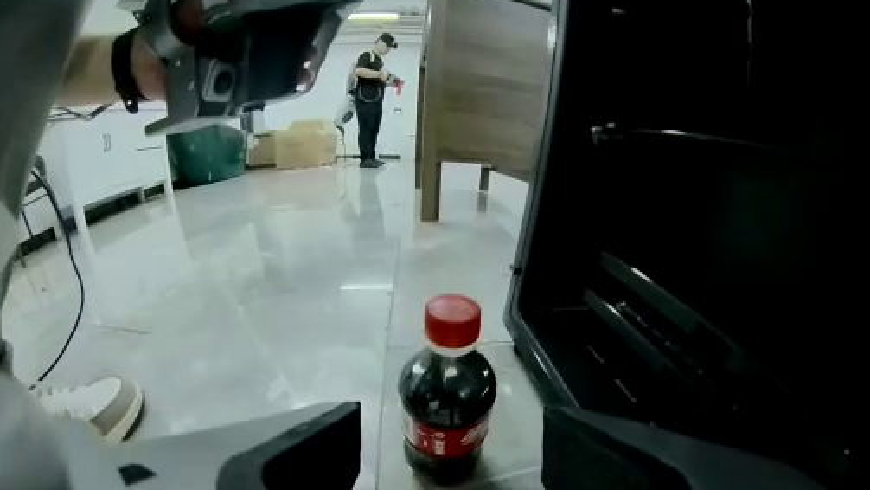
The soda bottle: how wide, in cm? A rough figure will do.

6 centimetres

